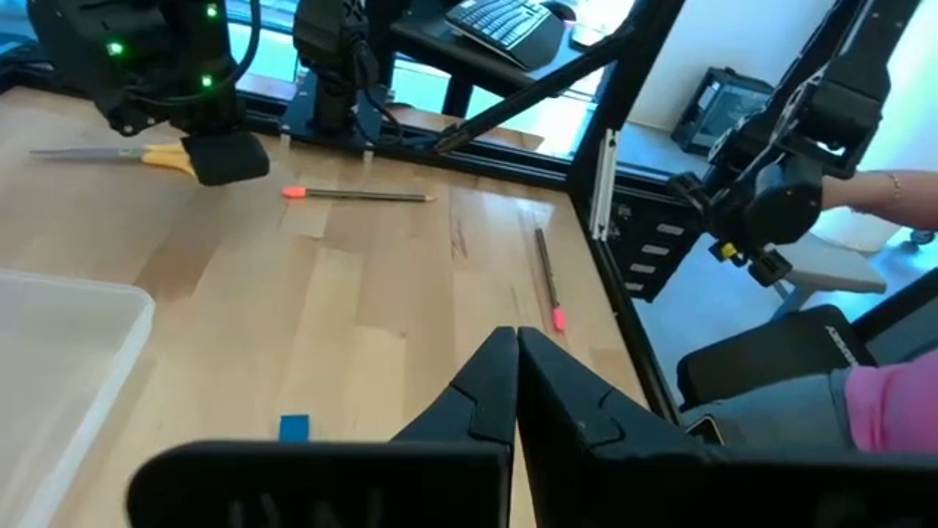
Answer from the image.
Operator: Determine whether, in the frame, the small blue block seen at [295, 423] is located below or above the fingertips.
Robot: Below
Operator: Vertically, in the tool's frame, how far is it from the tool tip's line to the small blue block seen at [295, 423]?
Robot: Down: 0.172 metres
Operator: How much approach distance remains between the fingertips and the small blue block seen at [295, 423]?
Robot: 0.194 metres
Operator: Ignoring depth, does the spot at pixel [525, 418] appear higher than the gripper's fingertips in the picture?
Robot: No
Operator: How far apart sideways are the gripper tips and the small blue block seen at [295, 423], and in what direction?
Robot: Left: 0.143 metres
